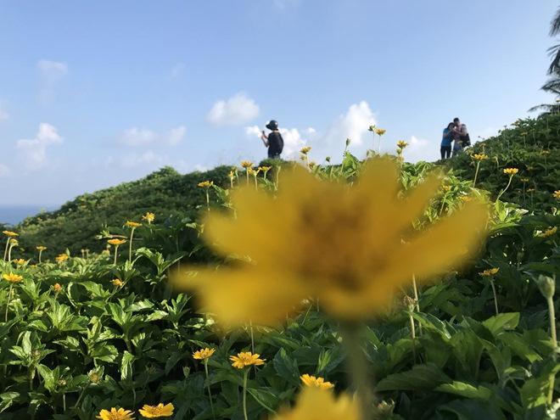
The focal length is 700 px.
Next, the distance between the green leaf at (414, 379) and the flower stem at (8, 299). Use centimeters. Just about 57.7 centimeters.
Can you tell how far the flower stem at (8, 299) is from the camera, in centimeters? About 90.7 centimeters.
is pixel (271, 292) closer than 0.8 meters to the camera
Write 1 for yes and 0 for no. 1
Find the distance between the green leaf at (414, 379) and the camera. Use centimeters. It's about 56.2 centimeters away.
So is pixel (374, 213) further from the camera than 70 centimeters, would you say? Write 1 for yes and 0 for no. 0
